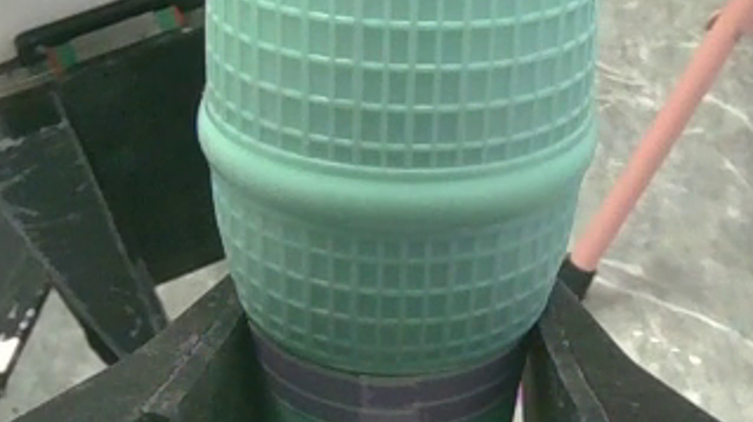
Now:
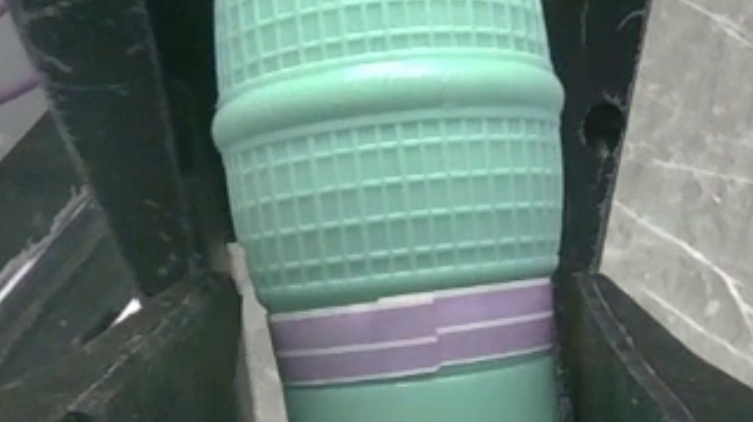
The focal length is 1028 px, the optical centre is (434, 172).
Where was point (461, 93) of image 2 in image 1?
moved
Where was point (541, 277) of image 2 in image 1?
moved
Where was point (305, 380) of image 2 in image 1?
moved
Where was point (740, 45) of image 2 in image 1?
hidden
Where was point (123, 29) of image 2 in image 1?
moved
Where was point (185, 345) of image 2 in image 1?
on the gripper
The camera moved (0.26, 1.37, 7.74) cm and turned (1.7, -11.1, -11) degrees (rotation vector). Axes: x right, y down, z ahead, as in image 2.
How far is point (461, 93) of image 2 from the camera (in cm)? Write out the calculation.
Match in image 1: it moved, so can't triangulate
Depth ~ 12.6 cm
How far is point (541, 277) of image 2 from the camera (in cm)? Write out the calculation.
Match in image 1: it moved, so can't triangulate
Depth ~ 13.5 cm
